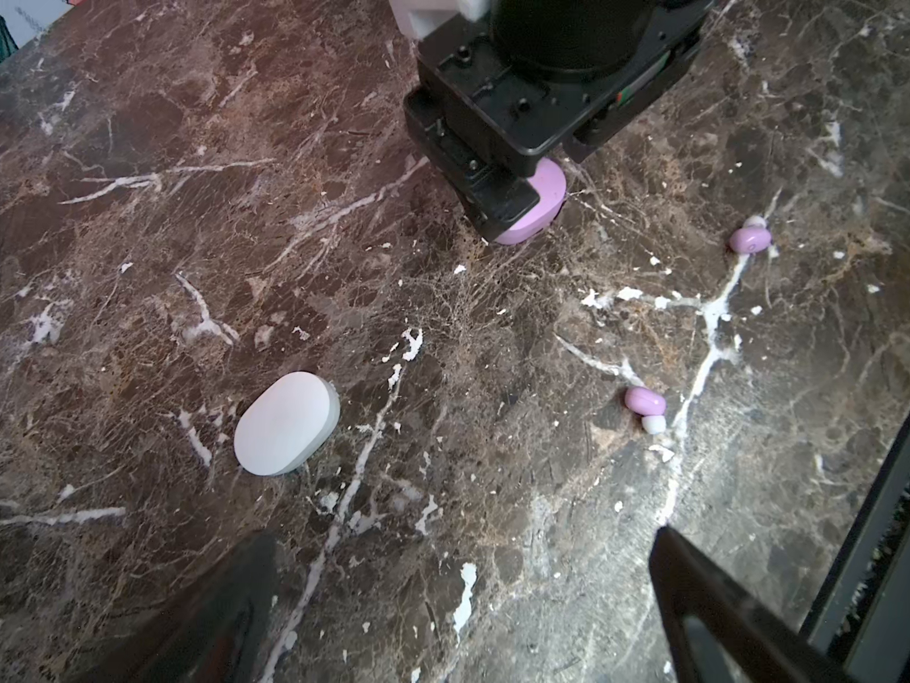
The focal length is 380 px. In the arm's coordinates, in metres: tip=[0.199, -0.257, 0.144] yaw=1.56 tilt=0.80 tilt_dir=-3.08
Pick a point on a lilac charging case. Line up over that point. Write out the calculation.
Lilac charging case: at (547, 181)
Spot straight below the gripper: (473, 505)
Gap right in the image ≈ 0.053 m
Gap up in the image ≈ 0.182 m
Image right, in the arm's axes = (cos(yaw), sin(yaw)) = (cos(1.56), sin(1.56)) = (0.011, 1.000)
Image up, in the arm's axes = (-sin(yaw), cos(yaw)) = (-1.000, 0.011)
Move = gap right × image right + gap up × image up = 0.053 × (0.011, 1.000) + 0.182 × (-1.000, 0.011) = (-0.181, 0.055) m
New position = tip + move = (0.199, -0.257) + (-0.181, 0.055) = (0.018, -0.202) m
Distance to move = √((-0.181)² + 0.055²) = 0.189 m
Lined up before moving (within 0.02 m)? 0.189 ≥ 0.02, so no
